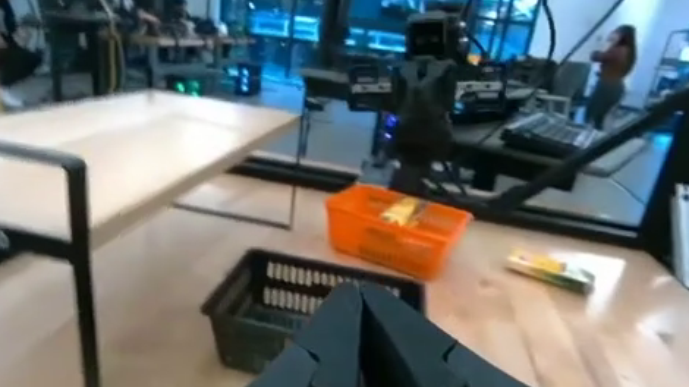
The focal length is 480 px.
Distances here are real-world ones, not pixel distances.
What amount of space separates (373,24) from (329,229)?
812 millimetres

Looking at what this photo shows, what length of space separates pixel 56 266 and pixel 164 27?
3.984 metres

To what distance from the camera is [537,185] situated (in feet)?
2.494

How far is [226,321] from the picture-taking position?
0.329 metres

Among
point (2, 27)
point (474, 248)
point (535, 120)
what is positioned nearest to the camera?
point (474, 248)

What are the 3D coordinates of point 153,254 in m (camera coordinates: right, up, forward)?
(-0.211, -0.067, 0.507)

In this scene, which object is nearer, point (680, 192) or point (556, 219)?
point (680, 192)

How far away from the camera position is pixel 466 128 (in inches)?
45.07

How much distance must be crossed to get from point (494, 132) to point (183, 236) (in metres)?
0.748

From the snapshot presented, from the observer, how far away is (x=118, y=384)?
32.0cm

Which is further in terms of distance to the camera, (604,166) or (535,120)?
(535,120)

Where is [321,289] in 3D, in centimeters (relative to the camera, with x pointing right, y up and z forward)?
(-2.1, -8.7, 42.4)

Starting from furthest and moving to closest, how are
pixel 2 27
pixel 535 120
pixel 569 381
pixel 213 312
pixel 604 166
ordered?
pixel 2 27 > pixel 535 120 > pixel 604 166 > pixel 569 381 > pixel 213 312

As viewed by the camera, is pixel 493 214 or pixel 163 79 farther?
pixel 163 79

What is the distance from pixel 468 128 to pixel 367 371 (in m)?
1.110

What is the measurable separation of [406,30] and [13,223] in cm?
50.2

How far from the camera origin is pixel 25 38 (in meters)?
3.551

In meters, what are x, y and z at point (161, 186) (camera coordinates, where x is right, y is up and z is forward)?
(-0.108, 0.004, 0.274)

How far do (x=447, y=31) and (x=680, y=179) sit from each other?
16.14 inches

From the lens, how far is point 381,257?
0.557 m

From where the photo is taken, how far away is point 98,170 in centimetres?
28.2

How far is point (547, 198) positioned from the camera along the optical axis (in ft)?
2.922

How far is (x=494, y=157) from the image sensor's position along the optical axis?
1006mm
